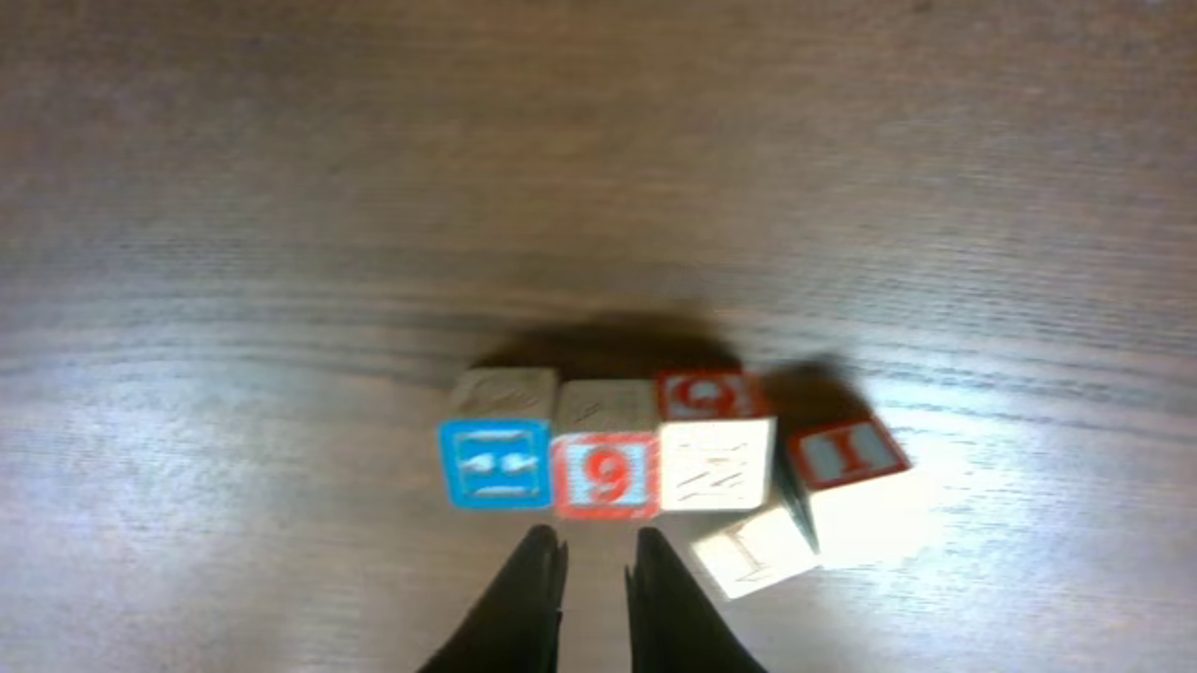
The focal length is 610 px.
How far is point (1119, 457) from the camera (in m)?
0.198
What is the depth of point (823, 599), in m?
0.229
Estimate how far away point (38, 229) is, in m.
0.177
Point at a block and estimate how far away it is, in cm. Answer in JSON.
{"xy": [496, 464], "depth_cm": 16.9}
